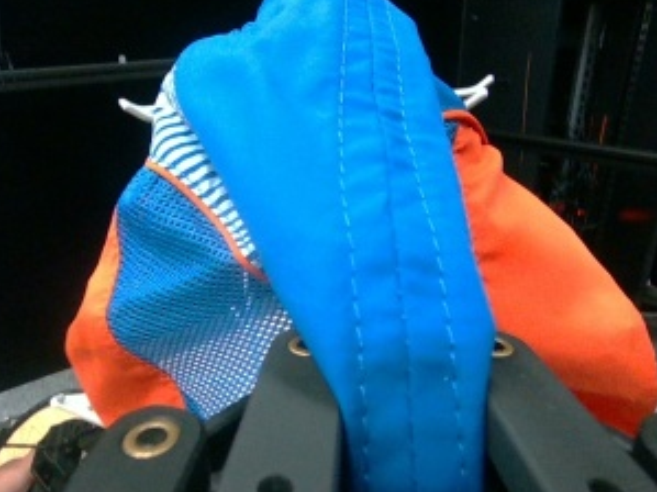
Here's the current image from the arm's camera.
Taking 130 centimetres as the threshold, is the spot at (594, 211) beyond it from the camera?
A. Yes
B. No
A
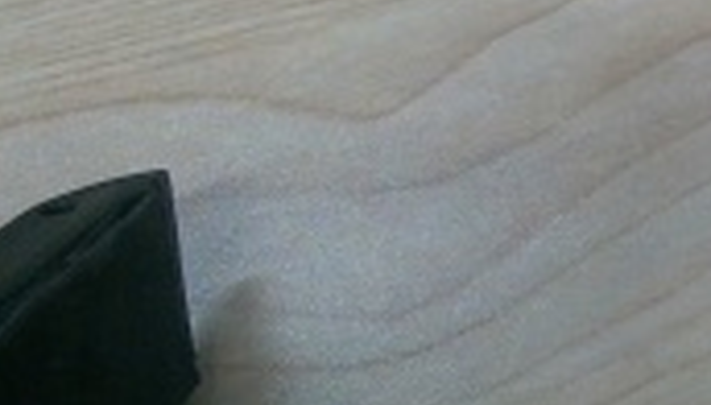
Taking 6 centimetres as the threshold, is the spot at (423, 299) beyond it from the camera?
A. Yes
B. No
A
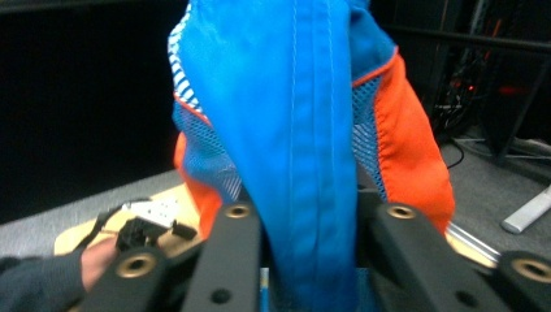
Taking 300 centimetres as the threshold, is the spot at (79, 203) beyond it from the camera?
A. No
B. Yes
A
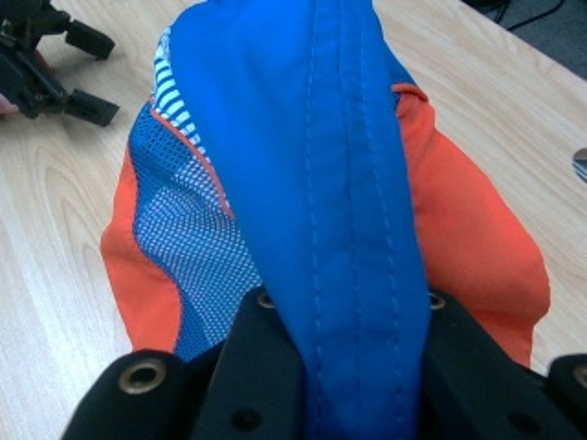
Taking 60 centimetres as the threshold, is the spot at (30, 202) beyond it from the camera?
A. Yes
B. No
B
